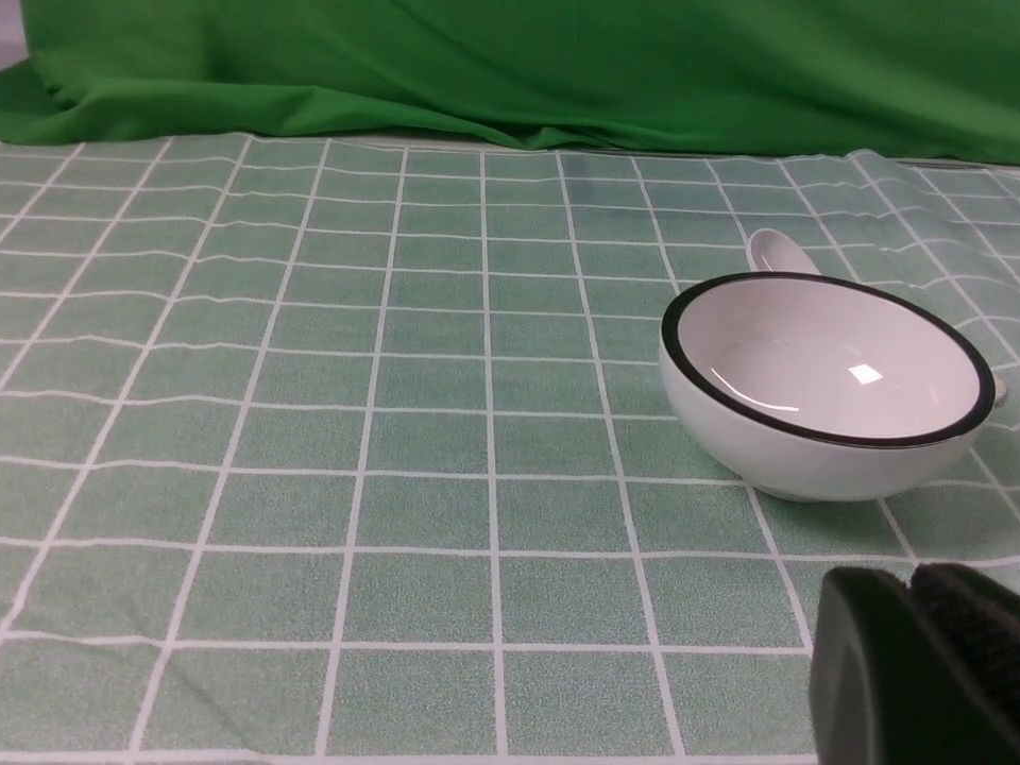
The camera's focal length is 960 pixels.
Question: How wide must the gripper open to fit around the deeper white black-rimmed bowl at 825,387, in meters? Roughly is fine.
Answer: 0.11 meters.

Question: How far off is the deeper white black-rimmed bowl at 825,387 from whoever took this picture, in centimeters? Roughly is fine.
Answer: 37 centimeters.

